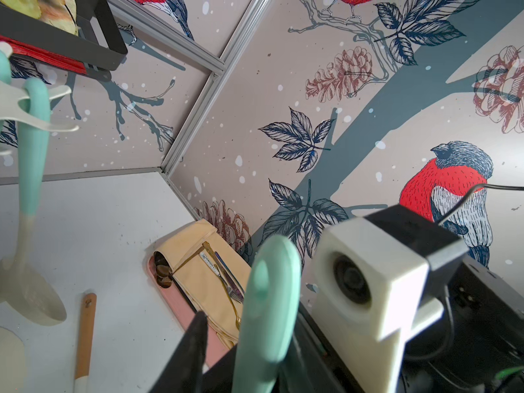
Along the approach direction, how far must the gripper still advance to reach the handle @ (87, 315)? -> It's 197 millimeters.
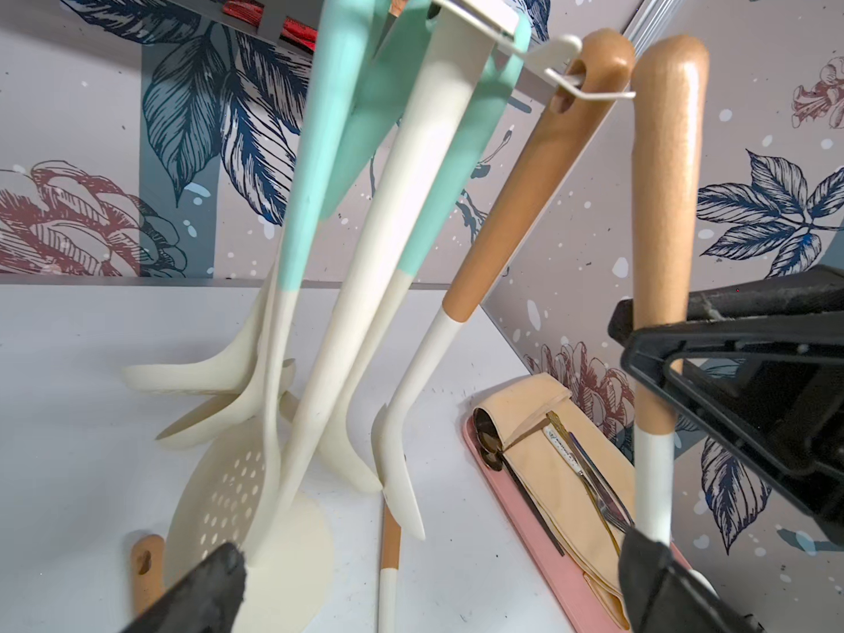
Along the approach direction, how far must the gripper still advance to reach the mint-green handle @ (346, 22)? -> It's 85 millimeters.
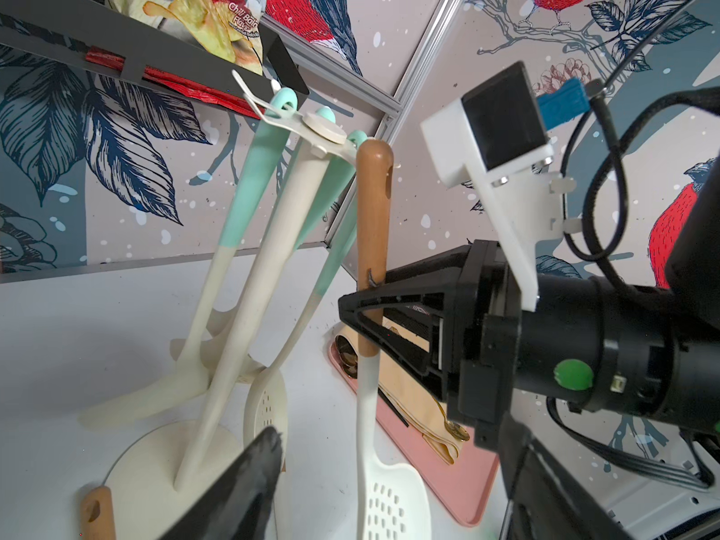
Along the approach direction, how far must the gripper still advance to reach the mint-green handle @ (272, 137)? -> It's 140 millimeters.
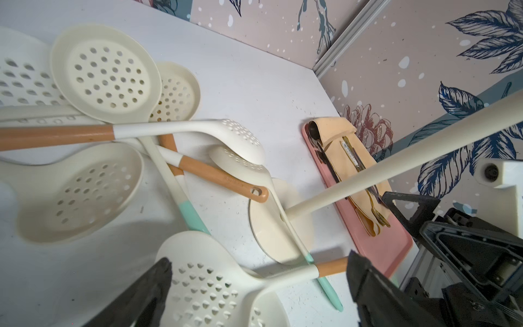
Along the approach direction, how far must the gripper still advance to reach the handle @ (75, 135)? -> It's 109 millimeters.
